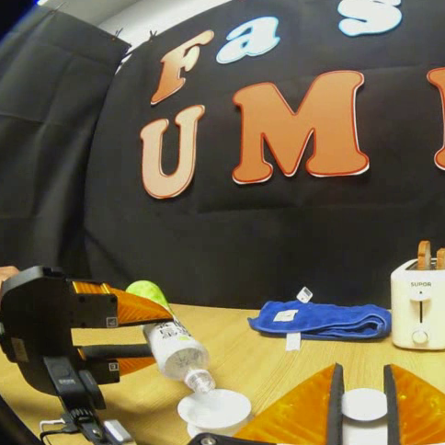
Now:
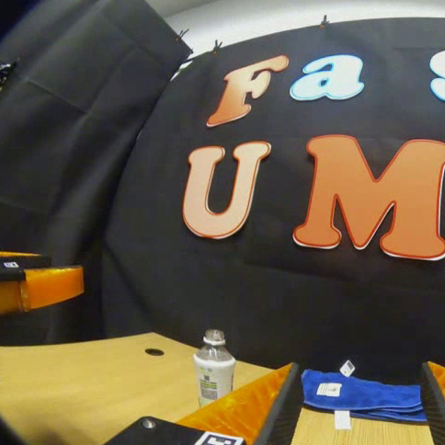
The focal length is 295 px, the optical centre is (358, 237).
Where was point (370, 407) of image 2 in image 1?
[318, 327]
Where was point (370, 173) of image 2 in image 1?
[288, 109]
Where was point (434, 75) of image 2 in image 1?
[342, 17]
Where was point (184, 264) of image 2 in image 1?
[150, 227]
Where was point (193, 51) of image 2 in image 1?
[131, 45]
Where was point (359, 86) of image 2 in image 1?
[275, 40]
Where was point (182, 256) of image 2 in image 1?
[148, 220]
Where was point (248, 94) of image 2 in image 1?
[182, 69]
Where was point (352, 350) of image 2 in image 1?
[303, 273]
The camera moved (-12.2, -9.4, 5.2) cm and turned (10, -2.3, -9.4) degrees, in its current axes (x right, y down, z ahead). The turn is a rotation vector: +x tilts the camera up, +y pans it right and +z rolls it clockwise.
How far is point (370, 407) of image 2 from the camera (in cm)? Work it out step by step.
Same point in image 1: (318, 327)
Lens distortion: too large to triangulate
Depth ≈ 49.8 cm
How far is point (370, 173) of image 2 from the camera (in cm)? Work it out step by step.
Same point in image 1: (288, 109)
Lens distortion: too large to triangulate
Depth ≈ 68.3 cm
